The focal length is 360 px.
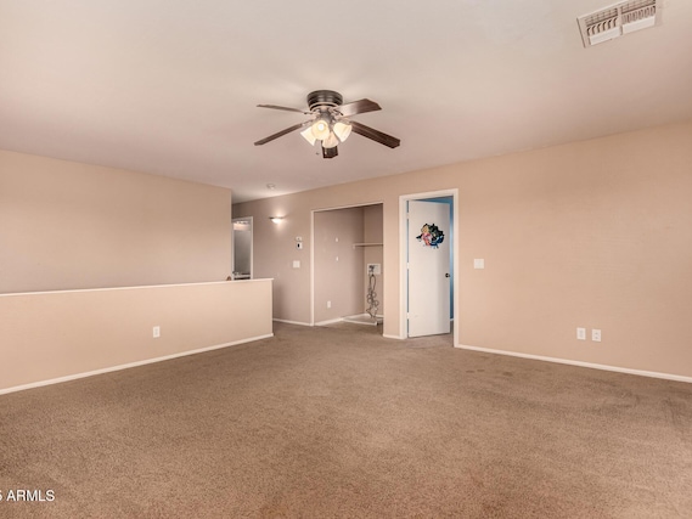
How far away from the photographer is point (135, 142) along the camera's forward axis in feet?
13.2

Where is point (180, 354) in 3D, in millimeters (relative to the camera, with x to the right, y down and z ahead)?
(-2082, 1199, 4620)

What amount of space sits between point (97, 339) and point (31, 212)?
1.87 meters

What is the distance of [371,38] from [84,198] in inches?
178

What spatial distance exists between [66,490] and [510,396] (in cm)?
312

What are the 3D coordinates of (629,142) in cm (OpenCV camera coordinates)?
(292, -120, 360)

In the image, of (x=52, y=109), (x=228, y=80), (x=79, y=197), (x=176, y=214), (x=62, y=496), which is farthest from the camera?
(x=176, y=214)

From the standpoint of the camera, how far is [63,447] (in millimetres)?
2359

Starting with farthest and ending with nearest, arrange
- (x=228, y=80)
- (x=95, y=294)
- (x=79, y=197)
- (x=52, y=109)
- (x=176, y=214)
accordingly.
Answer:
(x=176, y=214)
(x=79, y=197)
(x=95, y=294)
(x=52, y=109)
(x=228, y=80)

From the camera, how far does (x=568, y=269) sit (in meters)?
3.97

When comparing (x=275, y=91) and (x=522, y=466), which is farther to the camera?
(x=275, y=91)

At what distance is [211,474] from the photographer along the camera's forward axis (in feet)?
6.66

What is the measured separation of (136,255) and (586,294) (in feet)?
19.2

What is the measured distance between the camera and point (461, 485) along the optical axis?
1.88 metres

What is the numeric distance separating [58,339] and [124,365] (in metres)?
0.69

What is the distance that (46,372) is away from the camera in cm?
364

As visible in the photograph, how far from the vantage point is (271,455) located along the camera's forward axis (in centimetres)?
222

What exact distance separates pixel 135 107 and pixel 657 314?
520cm

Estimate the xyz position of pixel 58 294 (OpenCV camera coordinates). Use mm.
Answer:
(-2902, 357, 3746)

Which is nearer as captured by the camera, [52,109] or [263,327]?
[52,109]

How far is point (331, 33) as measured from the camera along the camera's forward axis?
82.0 inches

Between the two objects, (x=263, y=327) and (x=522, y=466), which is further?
(x=263, y=327)

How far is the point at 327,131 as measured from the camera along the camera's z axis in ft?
8.97
